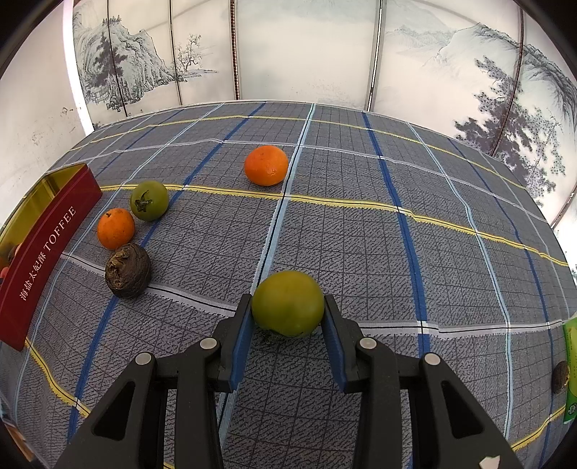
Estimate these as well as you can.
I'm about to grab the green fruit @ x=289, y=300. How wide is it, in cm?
3.4

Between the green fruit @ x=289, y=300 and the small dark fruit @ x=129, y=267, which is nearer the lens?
green fruit

